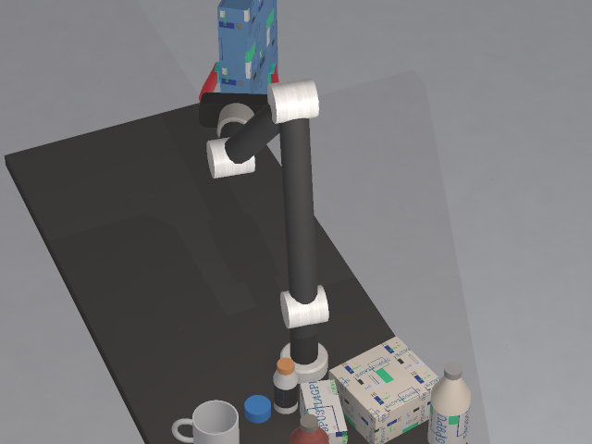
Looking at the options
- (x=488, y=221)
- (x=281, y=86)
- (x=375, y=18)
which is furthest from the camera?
(x=375, y=18)

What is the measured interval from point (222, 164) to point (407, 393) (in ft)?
1.657

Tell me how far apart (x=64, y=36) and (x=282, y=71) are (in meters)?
0.635

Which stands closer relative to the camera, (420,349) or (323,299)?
(323,299)

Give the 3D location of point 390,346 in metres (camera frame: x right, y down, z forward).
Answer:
(0.167, 0.219, 3.193)

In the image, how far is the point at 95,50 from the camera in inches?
198.61

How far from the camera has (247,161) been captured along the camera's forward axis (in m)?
3.082

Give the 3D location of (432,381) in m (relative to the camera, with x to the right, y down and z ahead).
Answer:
(0.236, 0.276, 3.131)

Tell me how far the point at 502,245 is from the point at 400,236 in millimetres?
253

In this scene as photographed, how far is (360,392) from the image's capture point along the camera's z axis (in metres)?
3.111

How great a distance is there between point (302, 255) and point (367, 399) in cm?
27.1

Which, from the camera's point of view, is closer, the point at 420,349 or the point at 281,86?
the point at 281,86

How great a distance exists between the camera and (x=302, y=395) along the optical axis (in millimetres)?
3124

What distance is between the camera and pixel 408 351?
3.183 m

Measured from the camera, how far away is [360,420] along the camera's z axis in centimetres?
312.3

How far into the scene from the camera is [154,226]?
354.0cm

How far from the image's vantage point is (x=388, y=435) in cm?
312.2
